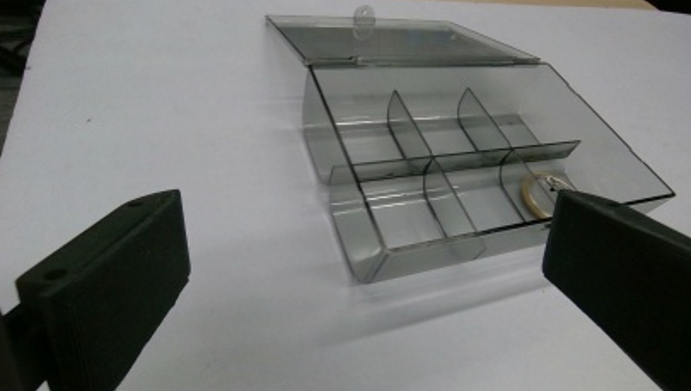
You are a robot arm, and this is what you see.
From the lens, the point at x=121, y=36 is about 260 mm away.
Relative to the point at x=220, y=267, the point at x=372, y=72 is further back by 58 mm.
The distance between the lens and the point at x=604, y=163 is 238 mm.
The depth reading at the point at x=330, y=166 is 196 mm.
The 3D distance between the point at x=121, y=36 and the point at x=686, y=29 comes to 672 mm.
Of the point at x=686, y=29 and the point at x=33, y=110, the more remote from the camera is the point at x=686, y=29.
